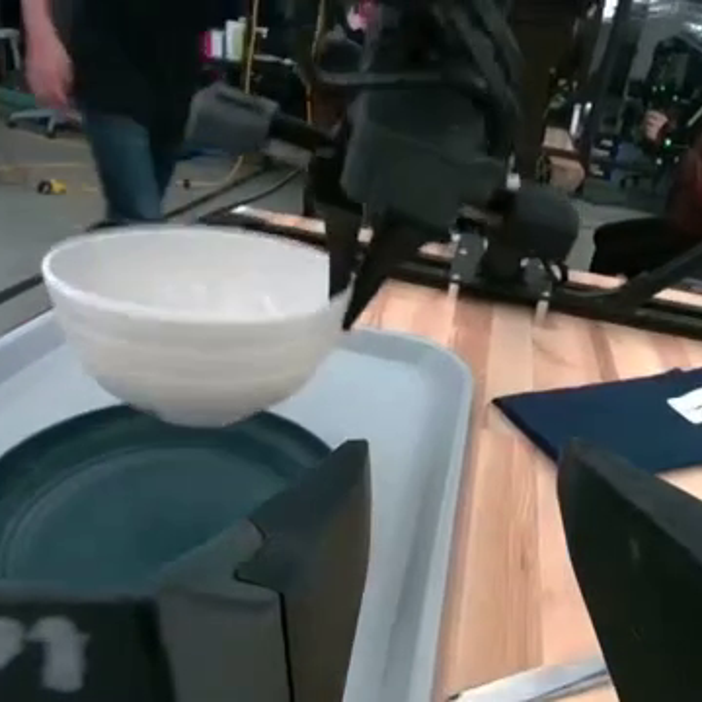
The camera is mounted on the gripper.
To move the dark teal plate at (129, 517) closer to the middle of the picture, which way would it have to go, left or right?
Right.
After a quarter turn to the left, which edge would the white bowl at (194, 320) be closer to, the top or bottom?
Bottom.
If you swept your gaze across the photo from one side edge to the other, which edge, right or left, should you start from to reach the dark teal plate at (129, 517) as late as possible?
Right.
